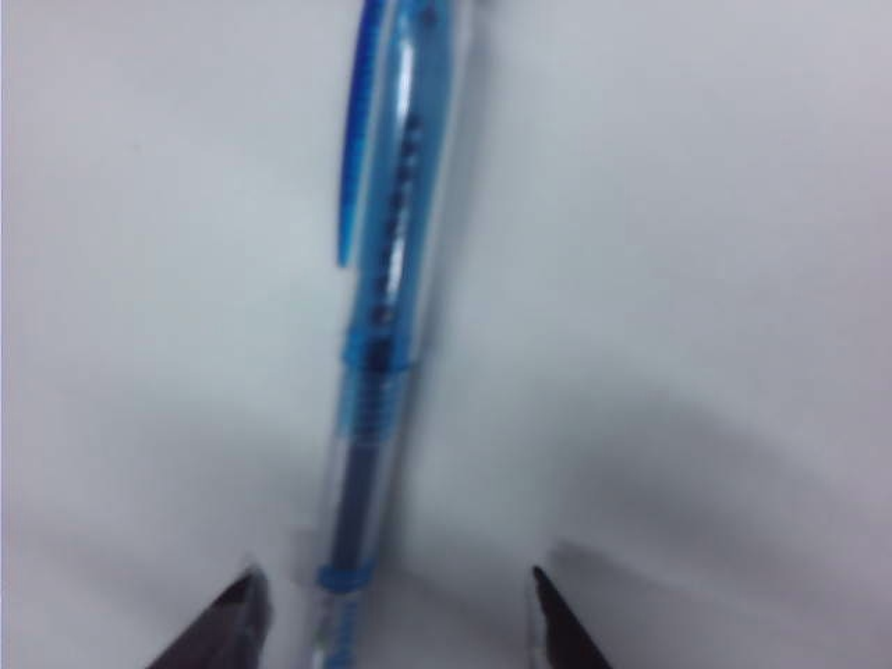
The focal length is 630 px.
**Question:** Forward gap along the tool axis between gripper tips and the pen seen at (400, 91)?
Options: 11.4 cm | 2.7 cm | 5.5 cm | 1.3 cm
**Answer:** 2.7 cm

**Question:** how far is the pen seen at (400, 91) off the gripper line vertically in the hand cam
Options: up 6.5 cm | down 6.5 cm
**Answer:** up 6.5 cm

